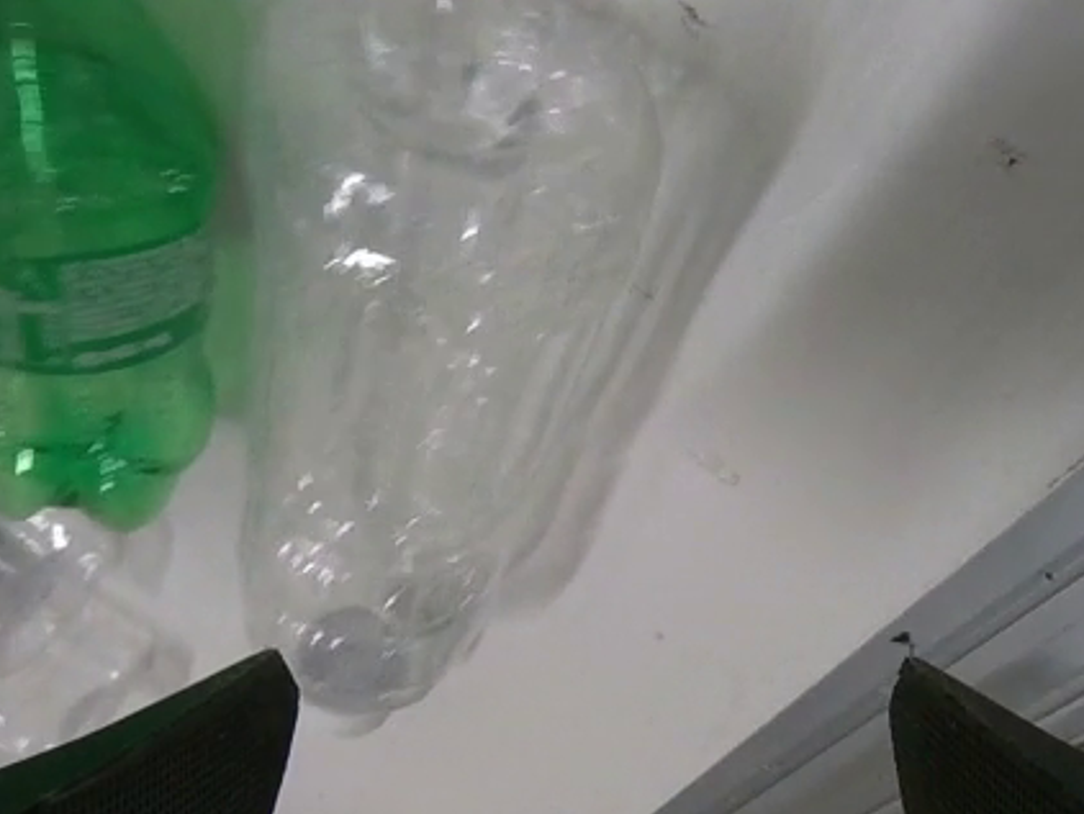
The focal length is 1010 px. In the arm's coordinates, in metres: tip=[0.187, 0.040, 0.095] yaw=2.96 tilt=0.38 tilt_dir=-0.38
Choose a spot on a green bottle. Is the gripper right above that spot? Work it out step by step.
Green bottle: at (34, 137)
Going straight down, the gripper lands at: (756, 355)
Offset right in the picture: about -0.119 m
Offset up in the picture: about 0.045 m
Picture right, in the arm's axes = (cos(yaw), sin(yaw)) = (cos(2.96), sin(2.96)) = (-0.984, 0.181)
Picture up, in the arm's axes = (-sin(yaw), cos(yaw)) = (-0.181, -0.984)
Move = offset right * picture right + offset up * picture up = -0.119 * (-0.984, 0.181) + 0.045 * (-0.181, -0.984) = (0.109, -0.066) m
New position = tip + move = (0.187, 0.040) + (0.109, -0.066) = (0.296, -0.026) m
Length of the move = sqrt(0.109^2 + (-0.066)^2) = 0.127 m
Lined up (within 0.02 m)? 0.127 >= 0.02, so no
